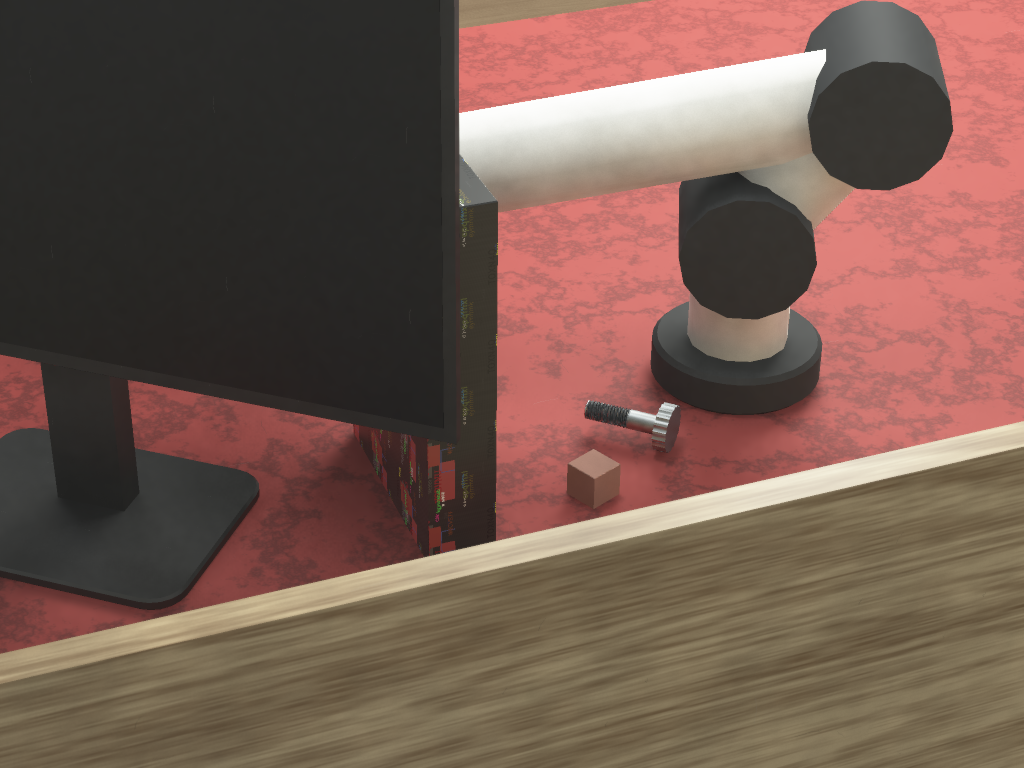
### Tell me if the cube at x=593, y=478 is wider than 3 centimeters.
Yes.

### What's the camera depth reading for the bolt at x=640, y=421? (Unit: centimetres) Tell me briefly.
165 centimeters.

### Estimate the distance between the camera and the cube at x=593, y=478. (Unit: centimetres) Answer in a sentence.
The depth is 158 centimeters.

